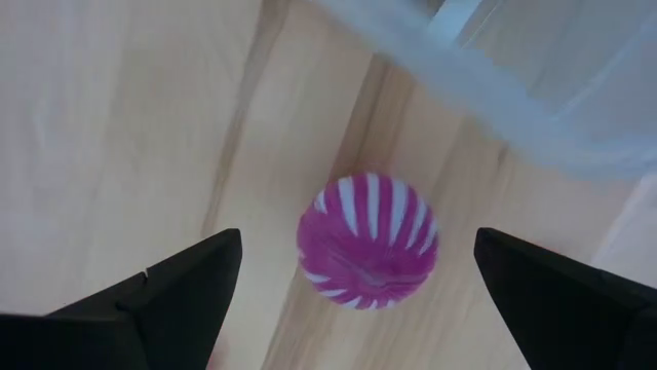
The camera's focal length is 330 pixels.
How much lateral travel brings the tool tip in line with the striped ball at <368, 226> in millimetres?
4 right
How much reach is still needed along the approach axis to get level with the striped ball at <368, 226> in millimetres? Number only.
15
